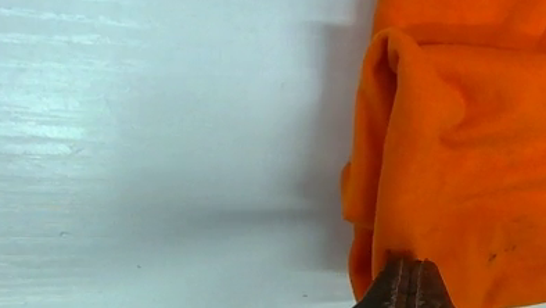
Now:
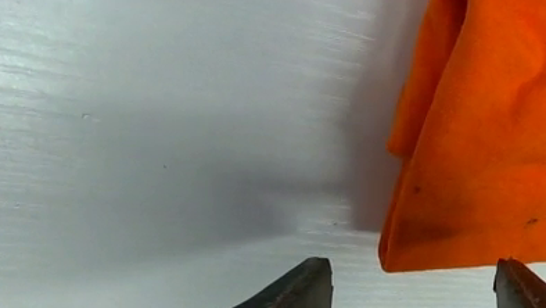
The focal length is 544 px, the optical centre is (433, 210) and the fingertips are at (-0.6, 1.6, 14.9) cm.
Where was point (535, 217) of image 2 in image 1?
[493, 252]
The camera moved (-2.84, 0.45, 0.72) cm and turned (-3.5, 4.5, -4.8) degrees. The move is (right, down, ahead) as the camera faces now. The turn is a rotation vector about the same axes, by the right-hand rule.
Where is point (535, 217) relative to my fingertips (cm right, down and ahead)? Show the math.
In image 1: (493, 252)
Lens distortion: small
Corrected for the turn = (493, 252) rotated by (3.5, -4.5, 4.8) degrees = (448, 222)
Disparity in x = 448 - 535 = -87 px
Pixels from centre = 448 - 433 = 15 px
Depth = (focal length × move right - pixels from centre × move ahead) / disparity = (544 × (-2.84) - 15 × 0.72) / (-87) = (-1544.96 - 10.8) / (-87) = -1555.76 / (-87) = 17.9 cm
Right of the camera = (x - centre x) × depth / focal length = (535 - 433) × 17.9 / 544 = 3.4 cm
Down from the camera = (y - centre y) × depth / focal length = (217 - 210) × 17.9 / 544 = 0.2 cm
From the fingertips = (right, down, depth) - fingertips = (3.4, 0.2, 17.9) - (-0.6, 1.6, 14.9) = (4.0, -1.4, 3.0) cm
If I closed now, would that point be between the fingertips? no
